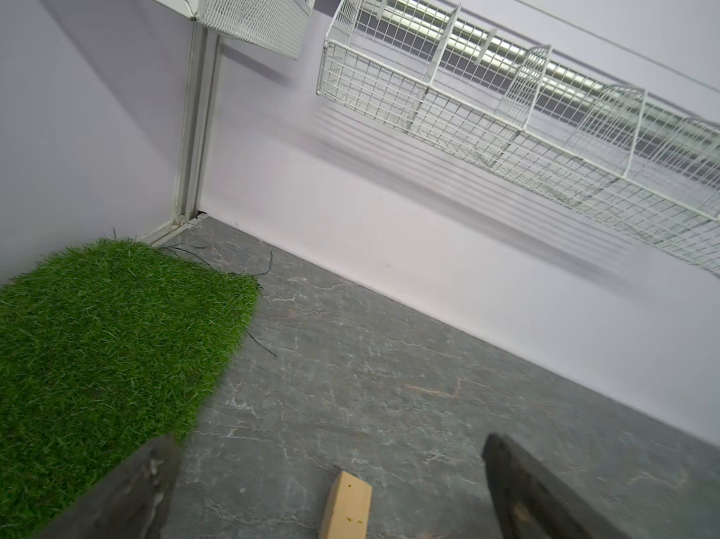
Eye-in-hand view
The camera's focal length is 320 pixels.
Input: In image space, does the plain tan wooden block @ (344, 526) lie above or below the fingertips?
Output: below
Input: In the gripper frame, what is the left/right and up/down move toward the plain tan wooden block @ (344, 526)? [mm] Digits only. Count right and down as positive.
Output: (+17, +183)
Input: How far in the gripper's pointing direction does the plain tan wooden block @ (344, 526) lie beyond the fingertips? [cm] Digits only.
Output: 7.4
